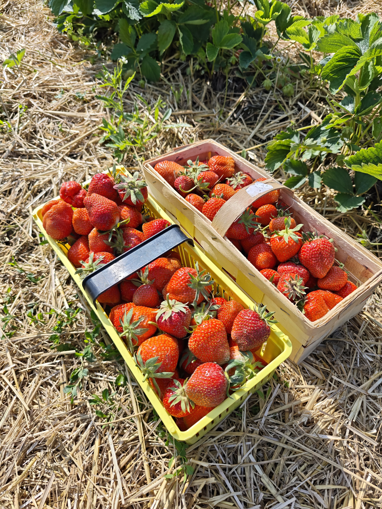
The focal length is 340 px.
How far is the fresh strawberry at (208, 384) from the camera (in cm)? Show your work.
Endpoints: (206, 362), (206, 406)
Real span ≈ 4.3 cm
Span in the image = 406 - 362 = 44 px
Depth = focal length · real span / span in the image = 340 · 4.3 / 44 = 33.2 cm
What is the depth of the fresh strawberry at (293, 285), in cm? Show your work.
Endpoints: (276, 287), (305, 287)
Real span ≈ 3.4 cm
Span in the image = 305 - 276 = 29 px
Depth = focal length · real span / span in the image = 340 · 3.4 / 29 = 39.9 cm
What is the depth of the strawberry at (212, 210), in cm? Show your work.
Endpoints: (222, 198), (207, 218)
Real span ≈ 4.0 cm
Span in the image = √((222 - 207)² + (218 - 198)²) = 25 px
Depth = focal length · real span / span in the image = 340 · 4.0 / 25 = 54.4 cm
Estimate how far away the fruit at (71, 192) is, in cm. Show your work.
Endpoints: (59, 193), (86, 193)
Real span ≈ 3.8 cm
Span in the image = 86 - 59 = 27 px
Depth = focal length · real span / span in the image = 340 · 3.8 / 27 = 47.9 cm
